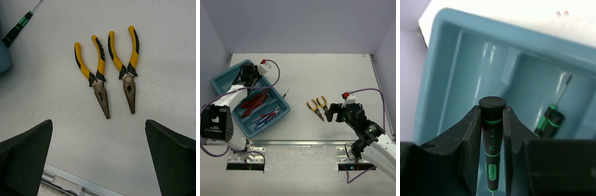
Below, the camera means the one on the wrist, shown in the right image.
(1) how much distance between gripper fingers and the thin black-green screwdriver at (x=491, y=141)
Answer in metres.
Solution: About 0.023 metres
